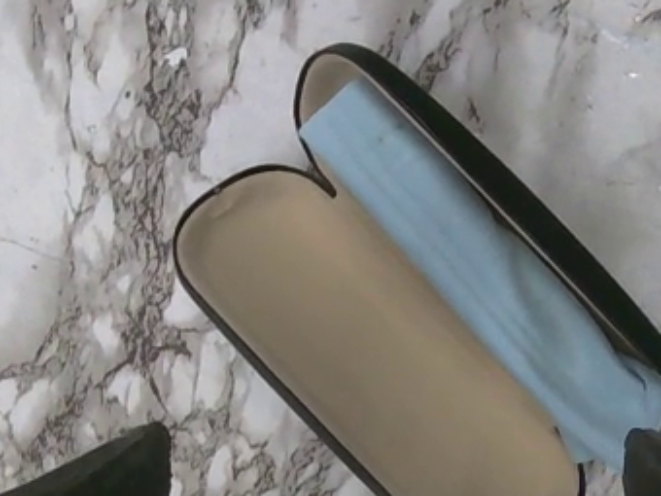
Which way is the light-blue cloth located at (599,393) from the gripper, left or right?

Right.

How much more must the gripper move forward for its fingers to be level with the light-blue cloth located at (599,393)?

0.052 meters.

